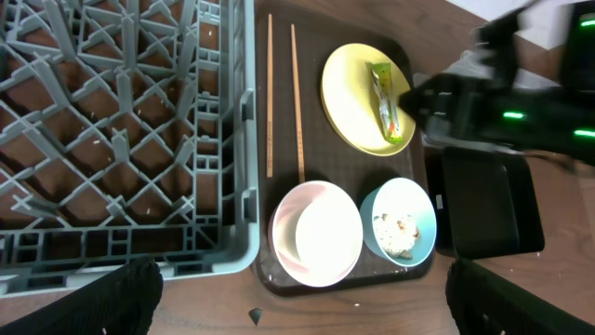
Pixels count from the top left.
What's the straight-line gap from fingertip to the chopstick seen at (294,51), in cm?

Approximately 40.0 centimetres.

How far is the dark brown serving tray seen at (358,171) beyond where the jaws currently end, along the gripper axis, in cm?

33.4 centimetres forward.

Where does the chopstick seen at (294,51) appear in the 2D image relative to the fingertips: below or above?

The chopstick seen at (294,51) appears above the fingertips in the 2D image.

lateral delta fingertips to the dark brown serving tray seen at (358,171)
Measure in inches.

Approximately 3.5 inches to the right.

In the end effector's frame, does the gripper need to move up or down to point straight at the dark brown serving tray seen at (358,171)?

It's down in the gripper's frame.

